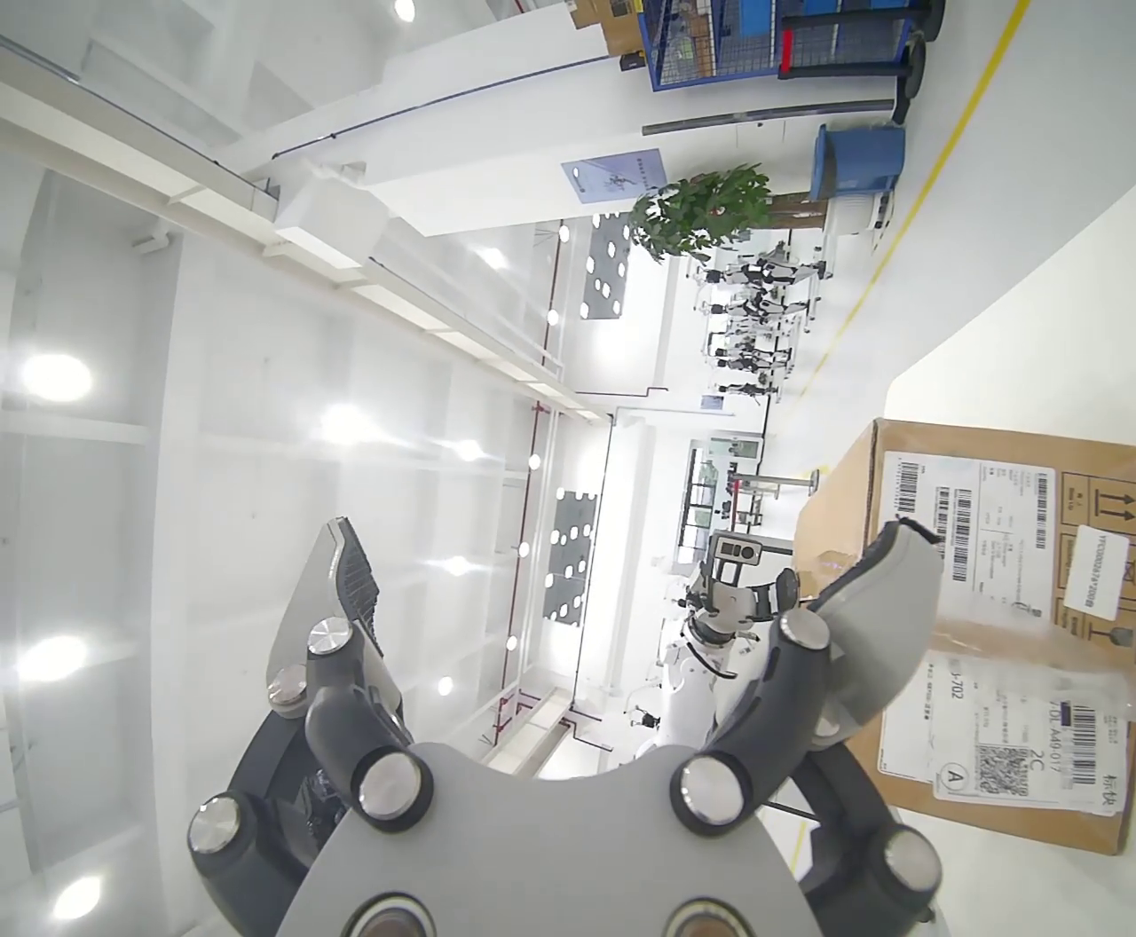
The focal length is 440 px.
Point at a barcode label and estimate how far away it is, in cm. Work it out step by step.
Location: (960, 561)
Edges: (959, 581), (964, 489)
Size in pixels = √((964 - 959)² + (581 - 489)²) = 92 px
True size ≈ 5.6 cm
Distance from the camera = focal length · true size / size in pixels = 440 · 5.6 / 92 = 26.8 cm
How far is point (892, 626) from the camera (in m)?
0.08
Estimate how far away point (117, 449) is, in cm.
270.9
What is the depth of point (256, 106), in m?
2.93
